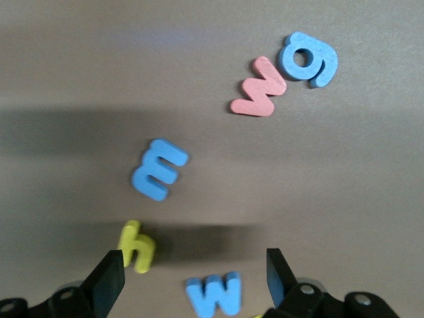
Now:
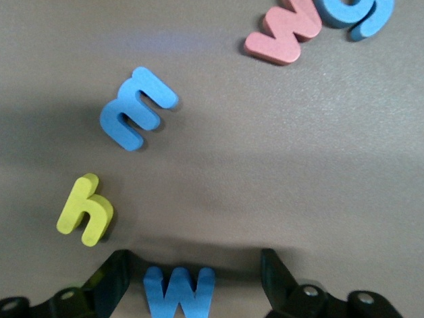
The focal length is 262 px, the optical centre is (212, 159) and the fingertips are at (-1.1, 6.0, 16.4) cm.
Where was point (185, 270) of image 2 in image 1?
[216, 275]
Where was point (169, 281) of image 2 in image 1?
[205, 285]
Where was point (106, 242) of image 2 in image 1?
[155, 266]
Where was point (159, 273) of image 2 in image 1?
[197, 280]
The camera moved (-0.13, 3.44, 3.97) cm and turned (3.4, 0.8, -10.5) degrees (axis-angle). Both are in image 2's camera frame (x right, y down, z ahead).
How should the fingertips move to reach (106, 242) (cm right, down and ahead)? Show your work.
Match in image 1: (155, 266)
Lens distortion: small
With the camera's turn undone = (155, 266) rotated by (-3.4, -0.8, 10.5) degrees = (129, 272)
Shift in y = 272 − 242 = 30 px
Pixels from centre = 272 − 159 = 113 px
Depth = (focal length × move down − pixels from centre × move ahead) / shift = (262 × 3.44 − 113 × 3.97) / 30 = (901.28 − 448.61) / 30 = 452.67 / 30 = 15.1 cm
Right of the camera = (x − centre x) × depth / focal length = (106 − 212) × 15.1 / 262 = -6.1 cm
Down from the camera = (y − centre y) × depth / focal length = (242 − 159) × 15.1 / 262 = 4.8 cm
From the fingertips = (right, down, depth) − fingertips = (-6.1, 4.8, 15.1) − (-1.1, 6.0, 16.4) = (-5.0, -1.2, -1.3) cm
Would the fingertips close on that exact spot? no
